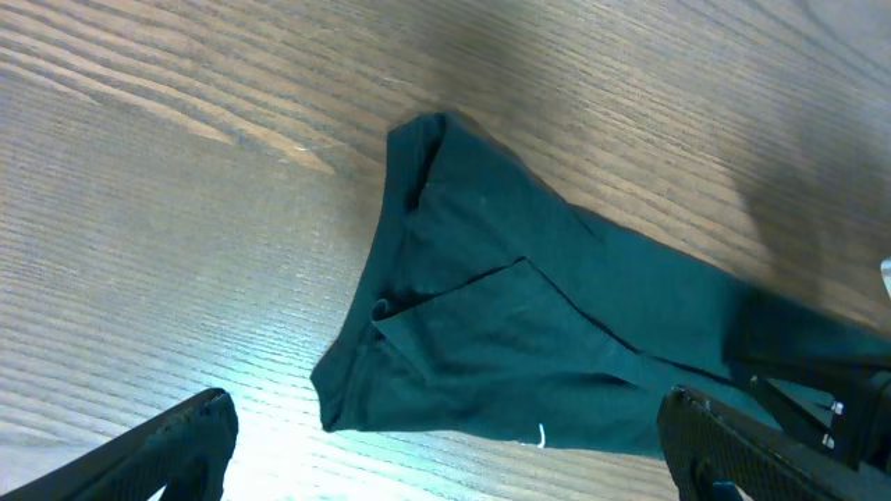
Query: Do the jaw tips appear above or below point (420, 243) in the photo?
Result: In the photo, the jaw tips are below point (420, 243).
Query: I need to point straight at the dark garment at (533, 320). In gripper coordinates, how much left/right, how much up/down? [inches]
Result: It's 2.2 in right and 3.8 in down in the gripper's frame.
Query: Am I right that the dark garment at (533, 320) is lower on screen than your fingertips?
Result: No.
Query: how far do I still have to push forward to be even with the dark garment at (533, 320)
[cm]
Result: 17.3 cm forward.
